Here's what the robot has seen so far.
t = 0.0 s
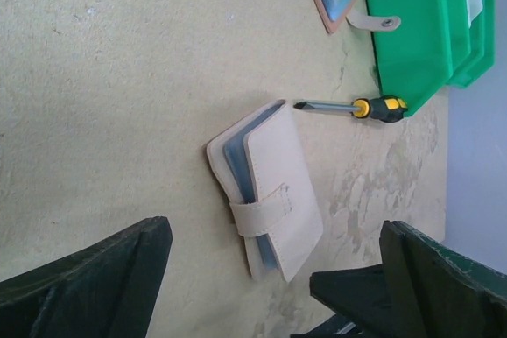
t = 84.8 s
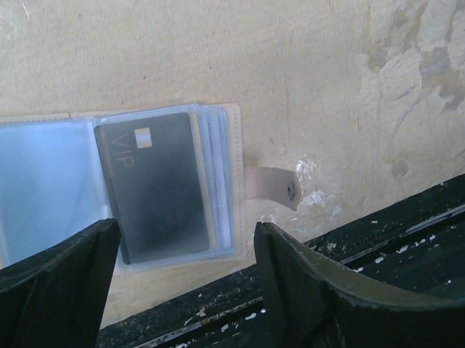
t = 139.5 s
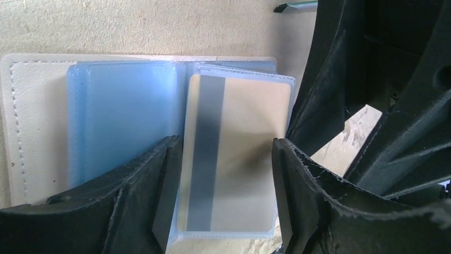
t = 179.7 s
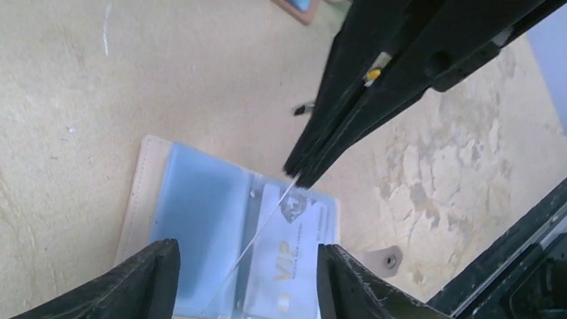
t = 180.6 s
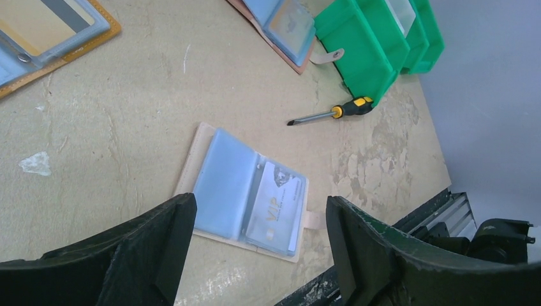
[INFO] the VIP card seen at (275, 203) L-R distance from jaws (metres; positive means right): 0.010
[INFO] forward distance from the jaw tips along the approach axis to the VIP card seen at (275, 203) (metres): 0.082
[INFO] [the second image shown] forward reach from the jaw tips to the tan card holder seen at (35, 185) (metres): 0.037
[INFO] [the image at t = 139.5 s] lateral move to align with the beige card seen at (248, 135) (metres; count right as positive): 0.012
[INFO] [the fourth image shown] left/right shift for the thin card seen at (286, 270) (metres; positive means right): 0.020
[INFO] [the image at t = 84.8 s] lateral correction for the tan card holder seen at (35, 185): left
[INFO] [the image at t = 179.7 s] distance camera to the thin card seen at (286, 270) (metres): 0.268
